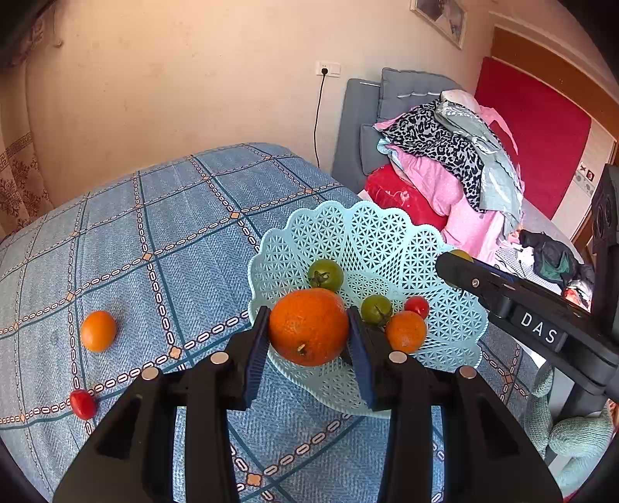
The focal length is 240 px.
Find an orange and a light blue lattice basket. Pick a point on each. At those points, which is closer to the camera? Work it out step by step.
Orange: pixel (308, 322), depth ≈ 9.7 cm
Light blue lattice basket: pixel (387, 255), depth ≈ 25.9 cm
Comparison: 9.7 < 25.9
Closer: orange
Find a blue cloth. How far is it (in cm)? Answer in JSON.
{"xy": [155, 248], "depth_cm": 24.9}
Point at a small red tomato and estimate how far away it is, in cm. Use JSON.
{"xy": [418, 304], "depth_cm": 20.2}
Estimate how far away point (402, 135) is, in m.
1.184
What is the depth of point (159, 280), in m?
0.223
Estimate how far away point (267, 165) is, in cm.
39.9
